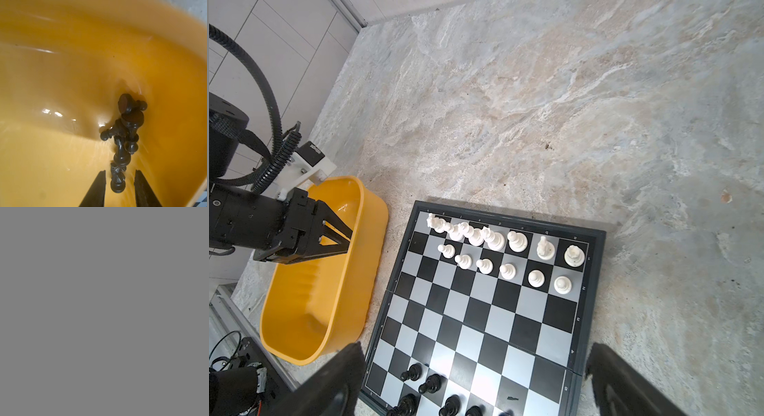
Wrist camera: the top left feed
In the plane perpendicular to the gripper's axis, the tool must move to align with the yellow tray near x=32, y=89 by 0.063 metres left and 0.062 metres up.
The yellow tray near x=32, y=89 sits 0.085 metres from the camera.
